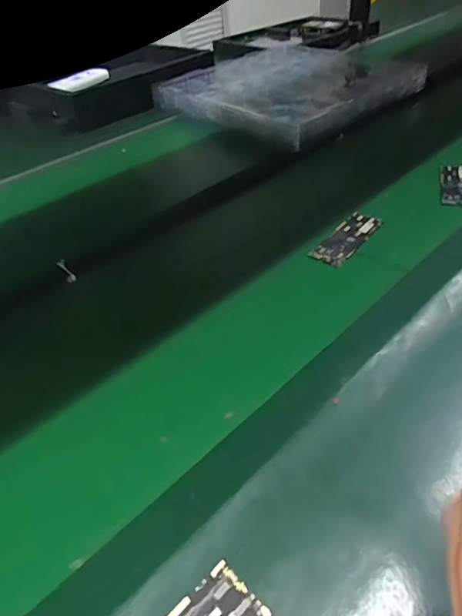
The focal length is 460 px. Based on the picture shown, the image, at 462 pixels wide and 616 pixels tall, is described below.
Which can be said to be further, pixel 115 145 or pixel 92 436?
pixel 115 145

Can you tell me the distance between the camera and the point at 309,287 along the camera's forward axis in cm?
51.0

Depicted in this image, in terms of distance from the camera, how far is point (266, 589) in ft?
0.96

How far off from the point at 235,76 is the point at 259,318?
75.0cm

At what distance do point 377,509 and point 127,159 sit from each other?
77.1 centimetres

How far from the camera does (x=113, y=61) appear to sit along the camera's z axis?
1.15 meters

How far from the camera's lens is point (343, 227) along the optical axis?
611mm

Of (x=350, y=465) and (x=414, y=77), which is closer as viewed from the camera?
(x=350, y=465)

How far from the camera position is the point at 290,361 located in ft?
1.61

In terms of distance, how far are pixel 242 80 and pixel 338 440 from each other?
89.2 centimetres

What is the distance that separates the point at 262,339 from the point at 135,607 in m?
0.28

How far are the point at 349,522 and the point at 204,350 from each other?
0.25 m

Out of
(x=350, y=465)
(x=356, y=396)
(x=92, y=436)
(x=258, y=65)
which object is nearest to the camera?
(x=350, y=465)

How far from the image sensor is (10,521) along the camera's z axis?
0.42 metres

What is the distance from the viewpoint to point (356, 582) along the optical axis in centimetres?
28.8

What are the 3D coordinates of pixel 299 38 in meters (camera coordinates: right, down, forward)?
(0.204, -0.805, 1.377)

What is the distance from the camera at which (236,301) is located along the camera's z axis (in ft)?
1.71

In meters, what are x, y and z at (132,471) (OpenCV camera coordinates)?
(-0.104, 0.173, 0.488)

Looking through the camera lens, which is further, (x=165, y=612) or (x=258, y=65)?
(x=258, y=65)

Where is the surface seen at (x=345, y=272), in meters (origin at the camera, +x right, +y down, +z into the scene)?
(0.132, -0.041, 0.531)

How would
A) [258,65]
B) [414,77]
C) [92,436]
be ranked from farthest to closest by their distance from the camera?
[258,65] > [414,77] > [92,436]

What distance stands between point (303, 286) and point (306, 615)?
0.31m

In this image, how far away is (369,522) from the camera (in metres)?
0.32
